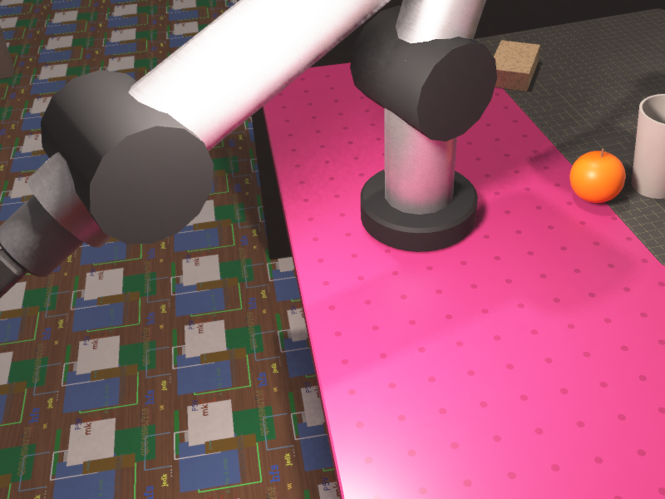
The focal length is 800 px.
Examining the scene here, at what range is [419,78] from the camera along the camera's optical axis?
775 millimetres

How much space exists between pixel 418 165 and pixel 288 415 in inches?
31.32

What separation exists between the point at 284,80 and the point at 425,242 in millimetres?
297

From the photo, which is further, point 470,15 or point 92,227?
point 470,15

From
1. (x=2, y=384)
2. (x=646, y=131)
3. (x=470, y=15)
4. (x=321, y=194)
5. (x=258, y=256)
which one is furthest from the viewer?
(x=258, y=256)

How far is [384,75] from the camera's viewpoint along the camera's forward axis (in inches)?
32.00

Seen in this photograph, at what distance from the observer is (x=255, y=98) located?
67.2 centimetres

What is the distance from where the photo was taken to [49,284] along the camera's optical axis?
1.850 m

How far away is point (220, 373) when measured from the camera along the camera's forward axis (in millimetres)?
1617

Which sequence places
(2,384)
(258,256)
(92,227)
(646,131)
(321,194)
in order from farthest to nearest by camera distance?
(258,256) → (2,384) → (321,194) → (646,131) → (92,227)

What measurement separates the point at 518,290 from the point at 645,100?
0.290 metres

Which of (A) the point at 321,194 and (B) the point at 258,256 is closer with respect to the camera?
(A) the point at 321,194

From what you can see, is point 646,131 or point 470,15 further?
point 646,131

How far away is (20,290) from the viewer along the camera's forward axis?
1.837 metres

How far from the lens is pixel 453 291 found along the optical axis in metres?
0.864

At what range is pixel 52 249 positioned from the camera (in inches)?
25.65

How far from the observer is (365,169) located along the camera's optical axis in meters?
1.048

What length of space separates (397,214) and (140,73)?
76.01 inches

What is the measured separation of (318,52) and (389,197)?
0.887ft

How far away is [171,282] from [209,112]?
1.230 metres

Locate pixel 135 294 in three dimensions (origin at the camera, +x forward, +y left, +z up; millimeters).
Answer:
(1808, 447, -103)

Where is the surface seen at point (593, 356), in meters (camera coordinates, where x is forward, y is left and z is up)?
(0.785, -0.256, -0.105)

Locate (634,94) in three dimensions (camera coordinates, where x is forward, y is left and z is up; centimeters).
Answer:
(116.3, -44.0, 22.6)
